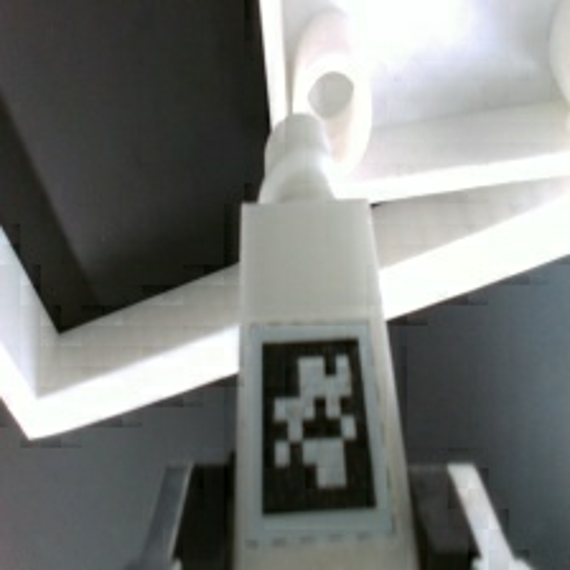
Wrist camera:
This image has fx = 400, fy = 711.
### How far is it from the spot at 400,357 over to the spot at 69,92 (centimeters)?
20.5 centimeters

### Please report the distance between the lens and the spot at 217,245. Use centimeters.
22.5 centimeters

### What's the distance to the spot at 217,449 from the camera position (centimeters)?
30.0 centimeters

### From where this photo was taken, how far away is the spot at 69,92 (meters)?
0.193 meters

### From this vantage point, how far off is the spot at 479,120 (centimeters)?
19.0 centimeters

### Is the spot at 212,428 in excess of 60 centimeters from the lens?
No

